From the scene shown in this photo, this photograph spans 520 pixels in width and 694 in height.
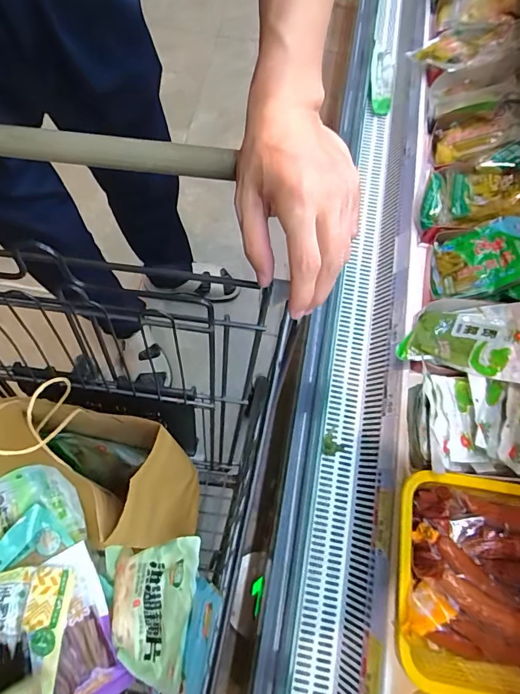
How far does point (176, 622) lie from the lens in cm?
53.3

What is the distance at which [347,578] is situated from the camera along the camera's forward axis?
74.2cm

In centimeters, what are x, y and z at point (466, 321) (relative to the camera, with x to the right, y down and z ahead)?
(34.6, -4.6, 72.1)

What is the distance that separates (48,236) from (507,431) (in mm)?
732

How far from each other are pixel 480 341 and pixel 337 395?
0.28 metres

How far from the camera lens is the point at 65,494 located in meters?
0.58

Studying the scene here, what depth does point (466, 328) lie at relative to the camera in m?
0.71

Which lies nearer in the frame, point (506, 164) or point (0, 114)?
point (0, 114)

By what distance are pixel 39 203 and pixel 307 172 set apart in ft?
1.54

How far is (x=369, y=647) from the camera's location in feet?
2.17

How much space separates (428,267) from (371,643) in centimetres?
63.3

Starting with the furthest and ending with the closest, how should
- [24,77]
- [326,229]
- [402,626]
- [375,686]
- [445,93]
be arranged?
[445,93], [375,686], [402,626], [24,77], [326,229]

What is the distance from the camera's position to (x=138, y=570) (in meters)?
0.59

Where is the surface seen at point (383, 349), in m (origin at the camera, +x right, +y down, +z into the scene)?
(0.238, 0.002, 0.831)

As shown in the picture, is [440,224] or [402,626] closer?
[402,626]

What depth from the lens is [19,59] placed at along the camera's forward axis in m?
0.41

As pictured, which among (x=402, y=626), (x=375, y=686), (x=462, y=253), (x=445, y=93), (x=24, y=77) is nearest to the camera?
(x=24, y=77)

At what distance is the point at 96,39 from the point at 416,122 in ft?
2.41

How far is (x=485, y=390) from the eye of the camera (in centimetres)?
64.5

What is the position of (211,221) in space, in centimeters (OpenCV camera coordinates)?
(-15.0, -38.5, 124.6)

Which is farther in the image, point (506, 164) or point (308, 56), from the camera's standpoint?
point (506, 164)

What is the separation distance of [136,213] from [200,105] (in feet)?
2.55

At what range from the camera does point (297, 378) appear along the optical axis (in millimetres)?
915
